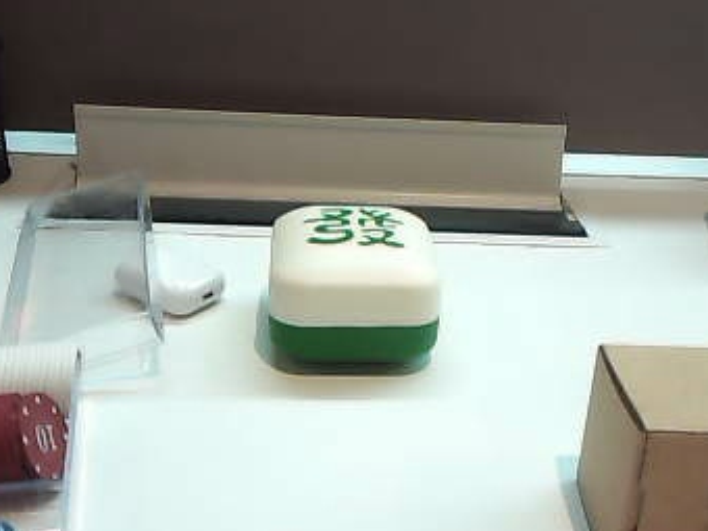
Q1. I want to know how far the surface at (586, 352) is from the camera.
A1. ~50.3 centimeters

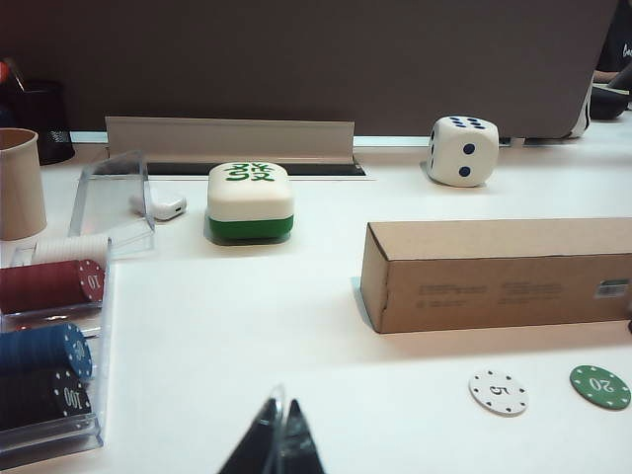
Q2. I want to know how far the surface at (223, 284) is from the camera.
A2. ~39.8 centimeters

